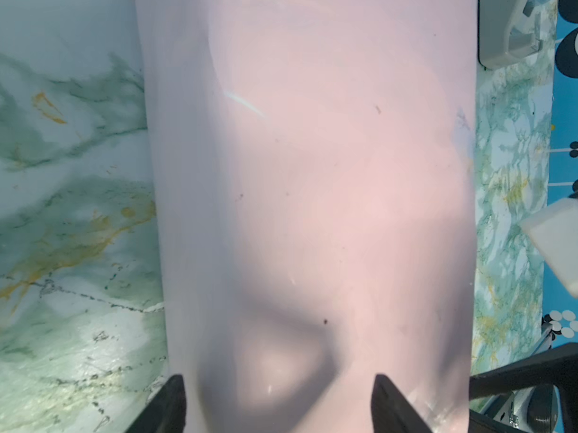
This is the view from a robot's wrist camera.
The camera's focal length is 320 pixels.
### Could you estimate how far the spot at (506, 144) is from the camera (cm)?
Somewhere near 41.7 cm.

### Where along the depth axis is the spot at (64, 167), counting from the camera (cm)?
Its depth is about 11.6 cm.

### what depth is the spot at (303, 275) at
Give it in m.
Somewhere near 0.093 m.

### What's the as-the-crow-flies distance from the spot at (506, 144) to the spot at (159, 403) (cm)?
Close to 47.4 cm.

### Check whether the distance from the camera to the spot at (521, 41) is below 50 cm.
yes

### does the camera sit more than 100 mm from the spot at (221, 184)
no

